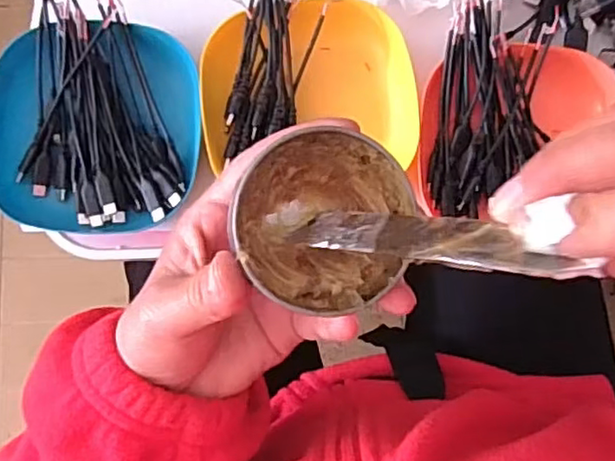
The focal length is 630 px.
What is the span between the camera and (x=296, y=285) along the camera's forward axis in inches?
8.85

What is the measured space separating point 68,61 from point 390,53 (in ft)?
0.707

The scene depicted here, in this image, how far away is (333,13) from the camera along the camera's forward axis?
43.6cm

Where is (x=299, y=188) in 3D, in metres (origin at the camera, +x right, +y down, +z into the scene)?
(-0.003, -0.016, 0.238)

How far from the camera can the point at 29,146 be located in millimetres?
430

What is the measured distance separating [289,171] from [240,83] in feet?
0.693

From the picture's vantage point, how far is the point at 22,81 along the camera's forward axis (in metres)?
0.428

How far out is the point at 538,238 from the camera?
162mm

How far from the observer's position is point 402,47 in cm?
42.4

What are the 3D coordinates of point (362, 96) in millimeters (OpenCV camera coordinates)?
(40, -95, 443)

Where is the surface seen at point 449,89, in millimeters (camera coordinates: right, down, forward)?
(95, -94, 415)

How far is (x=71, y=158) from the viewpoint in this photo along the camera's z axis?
430 mm

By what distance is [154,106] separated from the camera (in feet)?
1.417

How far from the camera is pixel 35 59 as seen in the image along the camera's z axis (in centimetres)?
42.4
